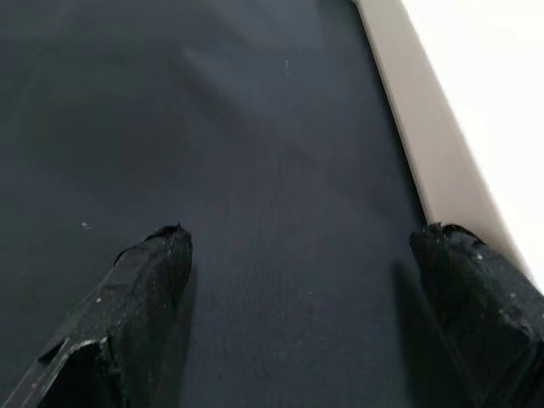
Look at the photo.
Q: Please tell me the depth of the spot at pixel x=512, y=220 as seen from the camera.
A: 3.6 in
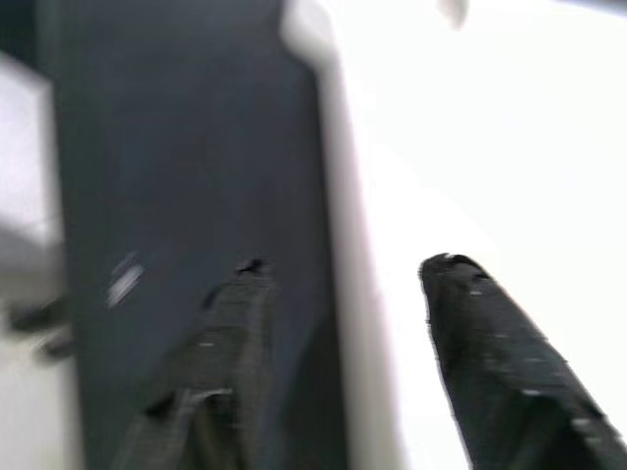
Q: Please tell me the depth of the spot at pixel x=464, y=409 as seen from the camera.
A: 3.0 in
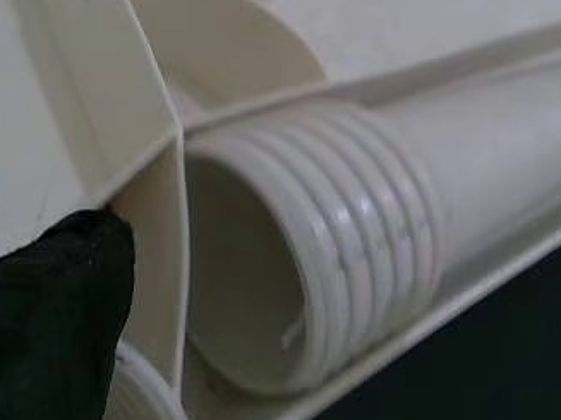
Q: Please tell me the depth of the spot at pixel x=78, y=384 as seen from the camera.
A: 3.2 in
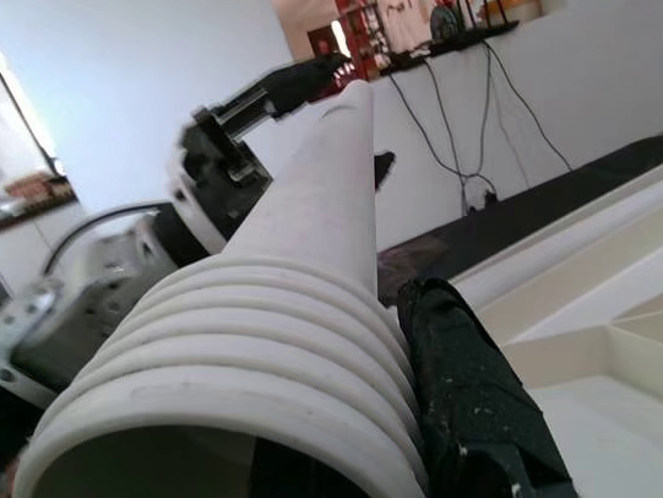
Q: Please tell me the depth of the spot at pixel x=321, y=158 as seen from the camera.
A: 6.7 in
